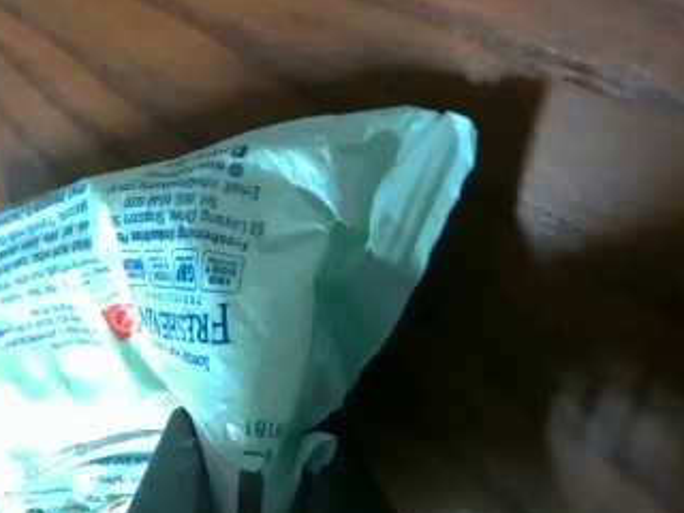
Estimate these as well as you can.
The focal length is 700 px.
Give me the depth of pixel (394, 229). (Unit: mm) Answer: 78 mm
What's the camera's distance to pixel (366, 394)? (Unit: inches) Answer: 3.8 in
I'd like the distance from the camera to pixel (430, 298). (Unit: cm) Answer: 8.6 cm
